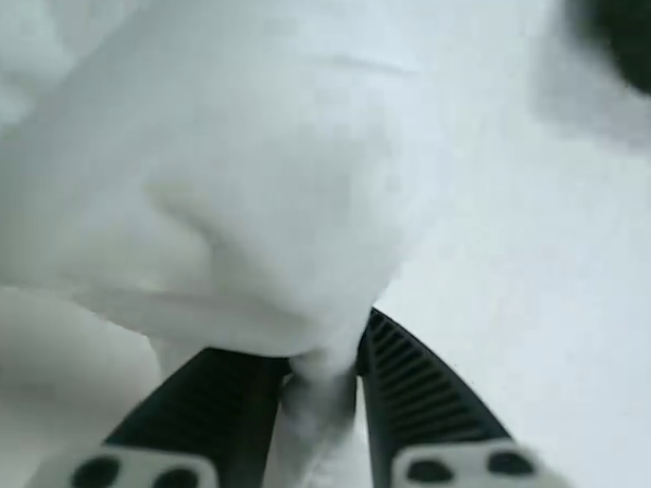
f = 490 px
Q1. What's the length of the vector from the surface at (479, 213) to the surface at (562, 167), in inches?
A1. 1.3 in or so.

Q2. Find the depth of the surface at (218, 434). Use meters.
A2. About 0.086 m from the camera.

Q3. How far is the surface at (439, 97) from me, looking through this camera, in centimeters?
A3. 16.9 cm or so.

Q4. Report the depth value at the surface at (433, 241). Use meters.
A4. The surface at (433, 241) sits about 0.181 m away.

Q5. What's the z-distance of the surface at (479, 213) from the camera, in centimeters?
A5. Roughly 17.8 cm from the viewpoint.

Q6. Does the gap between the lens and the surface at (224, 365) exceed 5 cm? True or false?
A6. True.

